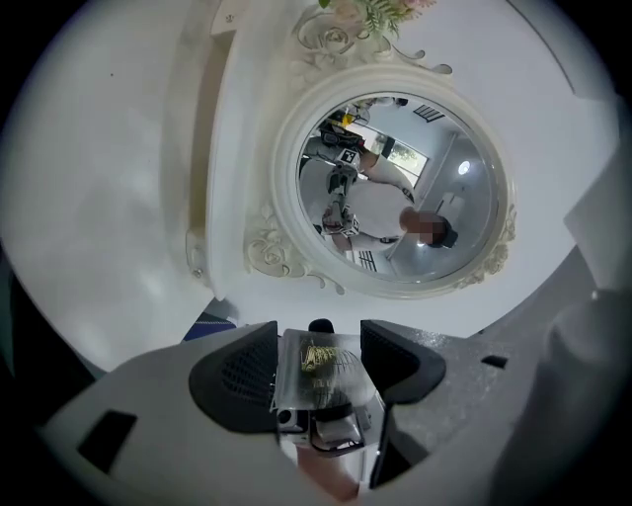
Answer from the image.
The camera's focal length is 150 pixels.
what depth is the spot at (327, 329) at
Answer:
0.131 meters.
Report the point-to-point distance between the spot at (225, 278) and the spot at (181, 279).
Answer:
0.110 meters.
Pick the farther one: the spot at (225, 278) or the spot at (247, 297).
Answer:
The spot at (247, 297).
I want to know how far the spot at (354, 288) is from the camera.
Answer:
0.401 meters.
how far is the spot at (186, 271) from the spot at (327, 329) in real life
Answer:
0.365 meters.
